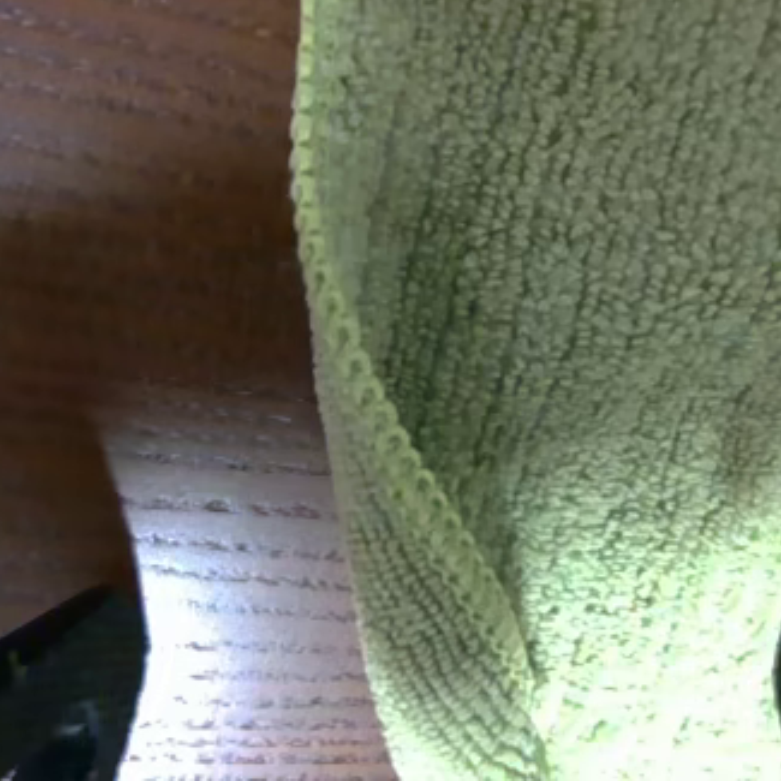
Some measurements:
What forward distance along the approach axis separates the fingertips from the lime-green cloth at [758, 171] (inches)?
1.1

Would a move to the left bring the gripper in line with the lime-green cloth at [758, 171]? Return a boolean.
false

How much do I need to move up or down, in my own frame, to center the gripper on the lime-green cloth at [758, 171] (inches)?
up: 1.9

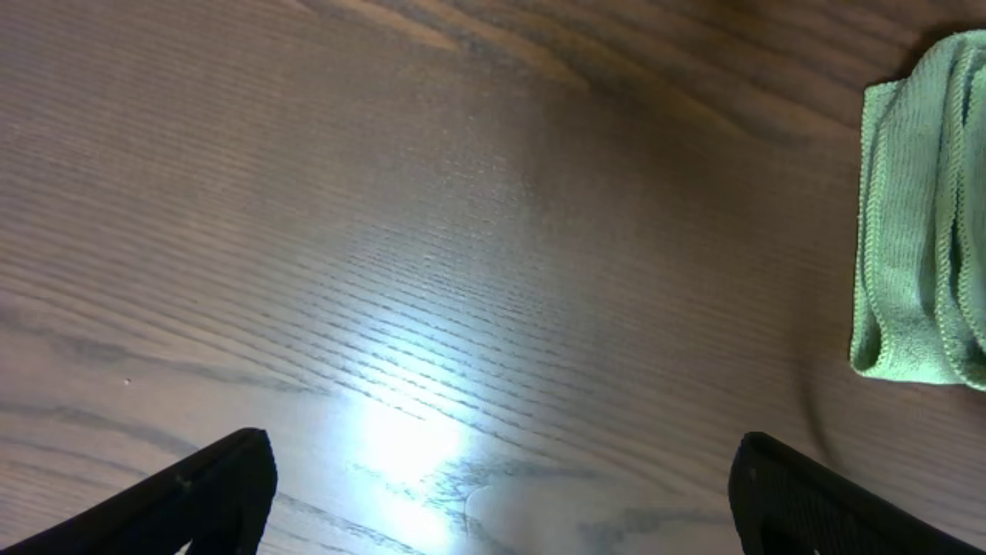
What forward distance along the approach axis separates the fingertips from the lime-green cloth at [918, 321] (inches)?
5.1

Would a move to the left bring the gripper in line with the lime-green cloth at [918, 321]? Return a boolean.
false

